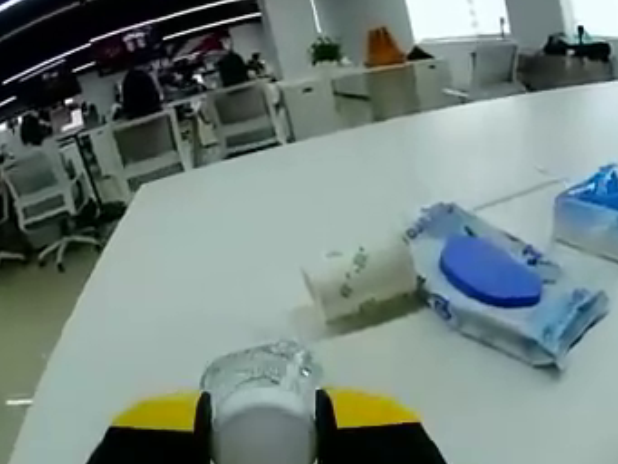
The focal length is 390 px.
<question>What's the as-the-crow-flies distance from the small white patterned roll at x=359, y=280 to the white table at x=243, y=251 (millimetres)? Format: JSON</question>
<answer>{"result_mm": 225}</answer>
<question>From the viewpoint of this shot, is the white table at x=243, y=251 under 1000 mm away? Format: JSON</question>
<answer>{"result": true}</answer>
<question>What's the camera depth reading for the small white patterned roll at x=359, y=280 (millimetres)? Format: JSON</question>
<answer>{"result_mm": 314}</answer>
<question>How far is the blue tissue packet at x=598, y=209 from me, looking through this camera (millimetres)? Format: JSON</question>
<answer>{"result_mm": 315}</answer>
<question>camera to pixel x=51, y=222 distance pls
In millimetres, please. Format: JSON</question>
<answer>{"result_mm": 2498}</answer>
<question>Estimate the distance that separates pixel x=149, y=173 and the blue tissue packet at x=598, y=209. In millimetres, please. Format: JSON</question>
<answer>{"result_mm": 2499}</answer>
<question>Compute the norm of the vector from pixel x=209, y=218 to pixel x=236, y=66. In millimetres, please. Format: JSON</question>
<answer>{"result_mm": 2880}</answer>
